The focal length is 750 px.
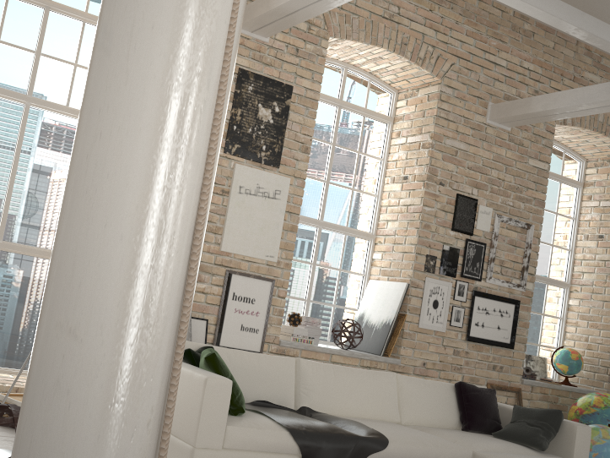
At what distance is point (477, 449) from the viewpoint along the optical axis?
210 inches

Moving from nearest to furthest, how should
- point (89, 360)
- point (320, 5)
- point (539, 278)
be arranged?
point (89, 360), point (320, 5), point (539, 278)

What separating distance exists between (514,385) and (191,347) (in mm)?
4769

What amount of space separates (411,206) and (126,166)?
23.0 ft

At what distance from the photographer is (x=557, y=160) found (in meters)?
10.1

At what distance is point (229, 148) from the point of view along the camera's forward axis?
259 inches

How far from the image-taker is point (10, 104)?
243 inches

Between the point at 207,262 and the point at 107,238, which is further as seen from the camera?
the point at 207,262

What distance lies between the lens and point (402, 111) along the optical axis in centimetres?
841

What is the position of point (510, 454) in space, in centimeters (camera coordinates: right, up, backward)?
(135, -150, -526)

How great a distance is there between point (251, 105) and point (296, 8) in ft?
3.32

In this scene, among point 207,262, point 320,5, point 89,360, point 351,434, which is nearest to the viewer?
point 89,360

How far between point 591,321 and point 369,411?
16.7 ft

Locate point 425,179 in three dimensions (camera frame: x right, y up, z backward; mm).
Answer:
(1209, 504, -7892)

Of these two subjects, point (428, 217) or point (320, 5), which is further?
point (428, 217)

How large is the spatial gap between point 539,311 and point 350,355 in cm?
356

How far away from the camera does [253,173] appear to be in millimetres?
6696

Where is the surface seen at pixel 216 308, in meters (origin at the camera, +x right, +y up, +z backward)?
(-0.77, -0.69, -6.52)

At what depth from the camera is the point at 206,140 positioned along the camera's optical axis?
3.84 feet

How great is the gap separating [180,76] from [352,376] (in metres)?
4.78

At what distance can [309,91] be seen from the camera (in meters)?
7.07

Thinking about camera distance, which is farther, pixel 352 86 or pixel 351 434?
pixel 352 86

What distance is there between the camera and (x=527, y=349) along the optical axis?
9735 millimetres
